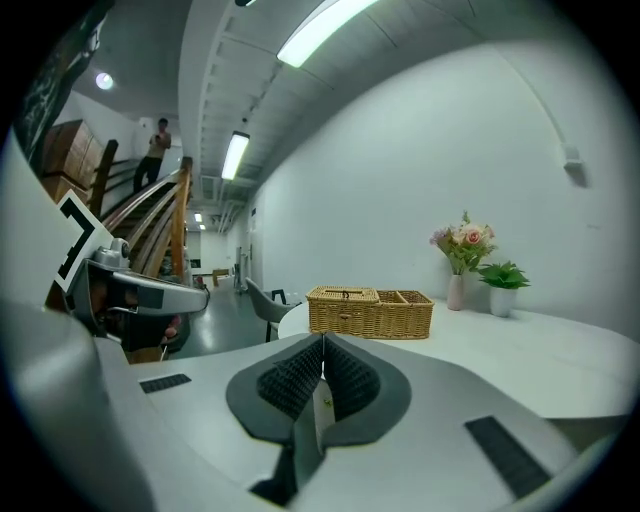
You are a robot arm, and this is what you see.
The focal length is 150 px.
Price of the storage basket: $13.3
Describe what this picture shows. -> A gripper is in front of a white table holding a wicker basket, a vase of flowers and a potted plant, in a white-walled room with a staircase where a person is standing.
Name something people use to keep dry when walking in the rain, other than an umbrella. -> A raincoat
What's the depth to the wicker box at (370, 312)? Tell me briefly. -> Close to 0.34 m.
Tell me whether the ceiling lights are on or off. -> The ceiling lights are on.
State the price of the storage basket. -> The storage basket costs $13.3.
If I drew a straight line from the spot at pixel (296, 200) to the spot at pixel (366, 337), how long would it be? Tell me briefly. -> Estimated: 1.55 m.
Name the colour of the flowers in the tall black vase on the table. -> The vase is actually pale pink, not black, and its flowers are mostly pink and peach.
How far does the spot at pixel (314, 281) sit from the wicker box at (370, 312)? Tell me briefly. -> About 1.01 m.
